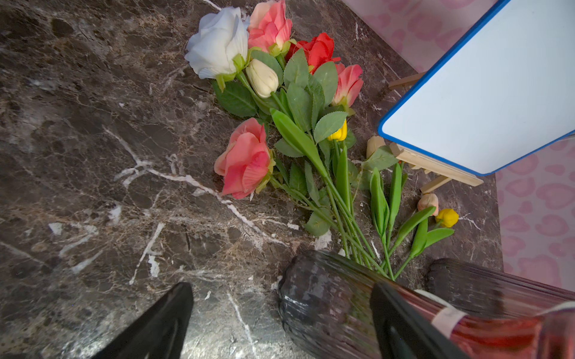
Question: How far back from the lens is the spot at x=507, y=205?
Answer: 65.7cm

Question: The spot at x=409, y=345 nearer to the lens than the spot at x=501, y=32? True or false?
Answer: true

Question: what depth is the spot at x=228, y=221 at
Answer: 23.3cm

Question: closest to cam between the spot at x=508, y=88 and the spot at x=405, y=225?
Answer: the spot at x=508, y=88

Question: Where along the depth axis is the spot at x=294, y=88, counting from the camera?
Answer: 26.6cm

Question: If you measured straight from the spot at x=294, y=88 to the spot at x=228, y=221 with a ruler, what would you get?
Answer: 17.9cm

